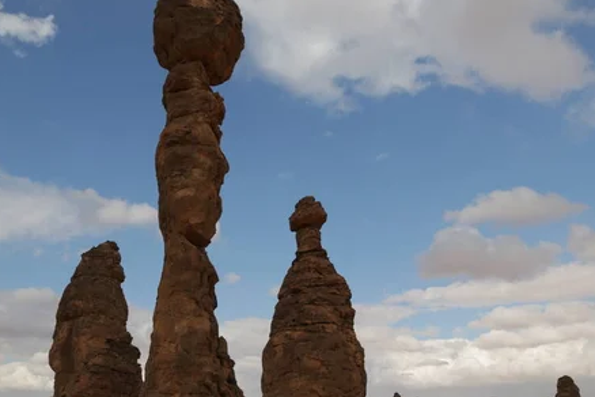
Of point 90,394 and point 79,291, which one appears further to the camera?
point 79,291

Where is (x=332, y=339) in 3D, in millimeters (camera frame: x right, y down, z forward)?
(1313, 5365, 22459)

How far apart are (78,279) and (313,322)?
982 centimetres

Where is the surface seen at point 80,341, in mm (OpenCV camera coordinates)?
(-8477, 5600, 22783)

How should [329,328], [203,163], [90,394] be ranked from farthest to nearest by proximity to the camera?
[329,328] > [90,394] > [203,163]

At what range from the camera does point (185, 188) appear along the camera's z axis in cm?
1439

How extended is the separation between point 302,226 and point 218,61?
11.4 metres

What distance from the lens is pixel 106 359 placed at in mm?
20169

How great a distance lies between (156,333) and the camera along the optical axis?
13552mm

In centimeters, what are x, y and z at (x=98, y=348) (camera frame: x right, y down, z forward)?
(-773, 582, 2262)

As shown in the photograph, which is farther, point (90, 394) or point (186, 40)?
point (90, 394)

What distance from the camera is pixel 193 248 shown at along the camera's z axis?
1428cm

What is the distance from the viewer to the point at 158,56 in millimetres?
16764

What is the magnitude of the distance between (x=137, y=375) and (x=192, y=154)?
10099 mm

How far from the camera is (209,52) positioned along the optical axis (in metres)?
16.1

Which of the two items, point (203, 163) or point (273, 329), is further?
point (273, 329)

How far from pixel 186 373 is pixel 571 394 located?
3628cm

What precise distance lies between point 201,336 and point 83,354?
1151cm

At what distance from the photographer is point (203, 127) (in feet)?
49.5

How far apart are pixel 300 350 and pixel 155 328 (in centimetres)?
983

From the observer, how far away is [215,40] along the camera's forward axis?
16.0 metres

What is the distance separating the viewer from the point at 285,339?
23083mm

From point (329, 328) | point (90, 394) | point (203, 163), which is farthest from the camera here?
point (329, 328)
